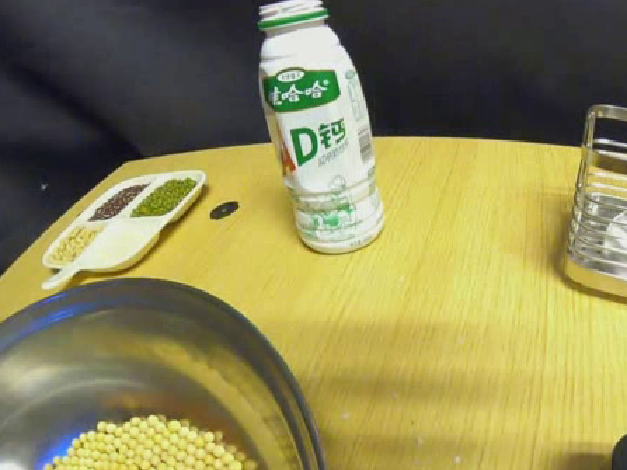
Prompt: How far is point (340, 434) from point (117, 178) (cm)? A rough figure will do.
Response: 56

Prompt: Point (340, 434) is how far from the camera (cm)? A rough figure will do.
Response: 20

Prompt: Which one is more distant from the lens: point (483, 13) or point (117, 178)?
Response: point (117, 178)

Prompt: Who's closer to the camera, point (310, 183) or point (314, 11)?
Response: point (314, 11)

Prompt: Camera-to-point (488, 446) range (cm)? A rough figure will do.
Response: 18

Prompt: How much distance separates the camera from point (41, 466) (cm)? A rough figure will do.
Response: 19

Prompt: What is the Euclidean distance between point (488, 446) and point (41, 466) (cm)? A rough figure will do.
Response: 25

